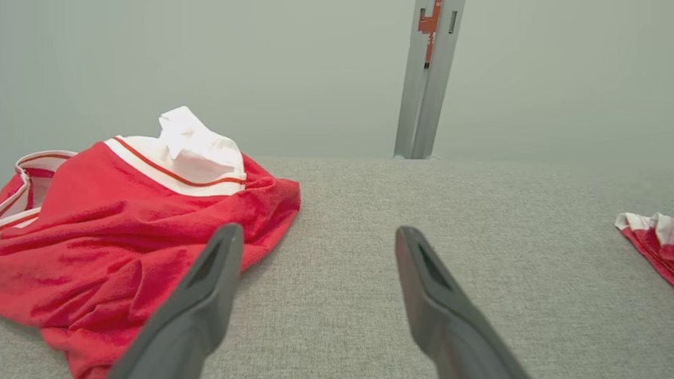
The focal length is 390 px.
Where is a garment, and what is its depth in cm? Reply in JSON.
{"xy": [83, 248], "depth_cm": 22.1}
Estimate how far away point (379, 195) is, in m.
0.361
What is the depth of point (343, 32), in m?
0.643
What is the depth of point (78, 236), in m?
0.225
